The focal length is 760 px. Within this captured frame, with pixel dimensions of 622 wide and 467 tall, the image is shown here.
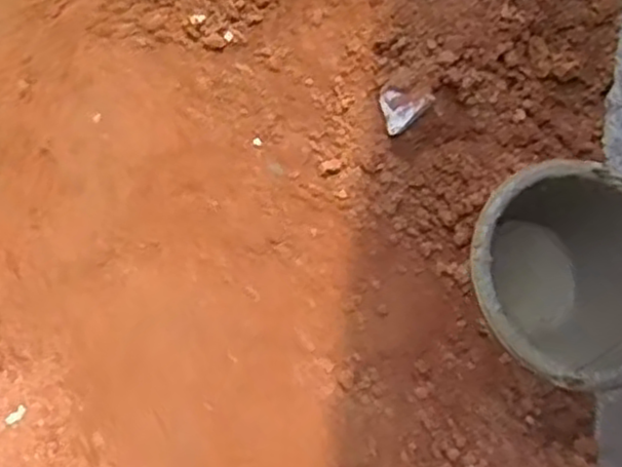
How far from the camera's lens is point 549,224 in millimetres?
1043

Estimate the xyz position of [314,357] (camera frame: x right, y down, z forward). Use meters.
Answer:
(0.006, 0.209, 1.363)

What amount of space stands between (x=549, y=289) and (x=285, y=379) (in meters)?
0.506

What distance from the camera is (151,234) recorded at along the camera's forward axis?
128.7cm

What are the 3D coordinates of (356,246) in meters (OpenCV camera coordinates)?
(0.082, 0.019, 1.385)

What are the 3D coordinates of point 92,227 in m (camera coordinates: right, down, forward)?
(-0.368, -0.014, 1.293)

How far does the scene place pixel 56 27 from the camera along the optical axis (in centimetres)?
148.7

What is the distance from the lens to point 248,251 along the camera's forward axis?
1334 mm

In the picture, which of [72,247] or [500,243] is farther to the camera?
[72,247]

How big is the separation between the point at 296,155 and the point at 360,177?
0.403 feet

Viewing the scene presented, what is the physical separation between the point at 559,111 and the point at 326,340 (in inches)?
23.35

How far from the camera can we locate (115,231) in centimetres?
128.7

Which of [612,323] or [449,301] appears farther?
[449,301]

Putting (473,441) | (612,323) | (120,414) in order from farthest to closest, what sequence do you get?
(473,441)
(120,414)
(612,323)

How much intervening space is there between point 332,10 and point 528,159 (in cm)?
45.2

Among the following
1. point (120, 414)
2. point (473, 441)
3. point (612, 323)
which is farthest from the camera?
point (473, 441)

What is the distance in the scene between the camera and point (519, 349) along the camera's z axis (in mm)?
871

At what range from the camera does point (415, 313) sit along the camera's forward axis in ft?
4.588

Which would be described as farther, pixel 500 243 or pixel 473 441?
pixel 473 441

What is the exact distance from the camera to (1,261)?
1297mm

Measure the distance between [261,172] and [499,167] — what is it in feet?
1.409

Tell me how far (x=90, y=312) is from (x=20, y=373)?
0.141 metres

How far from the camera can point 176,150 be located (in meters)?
1.307
